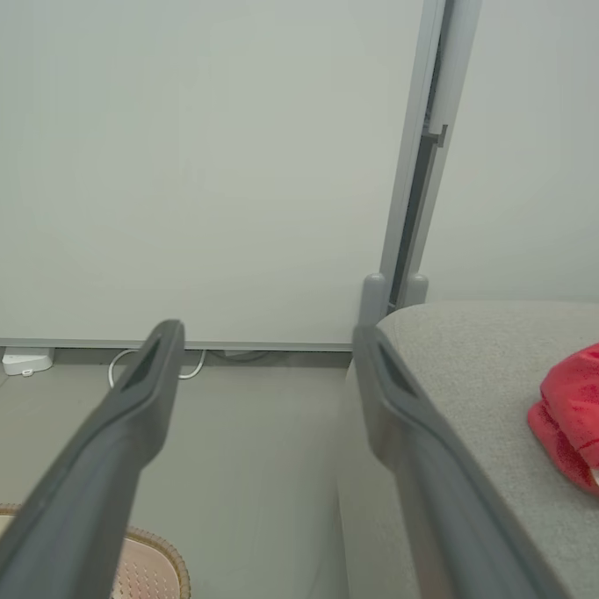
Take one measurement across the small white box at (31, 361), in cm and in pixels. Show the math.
True size ≈ 9.7 cm
Edges: (3, 361), (52, 362)
Size in pixels = sqrt((52 - 3)^2 + (362 - 361)^2) = 49 px
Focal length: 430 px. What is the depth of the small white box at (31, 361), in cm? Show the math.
Depth = focal length * true size / size in pixels = 430 * 9.7 / 49 = 85.1 cm
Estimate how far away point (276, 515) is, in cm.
63.7
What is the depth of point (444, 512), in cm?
6.3
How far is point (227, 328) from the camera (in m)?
0.851
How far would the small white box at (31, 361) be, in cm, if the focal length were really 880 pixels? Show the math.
Depth = focal length * true size / size in pixels = 880 * 9.7 / 49 = 174.2 cm
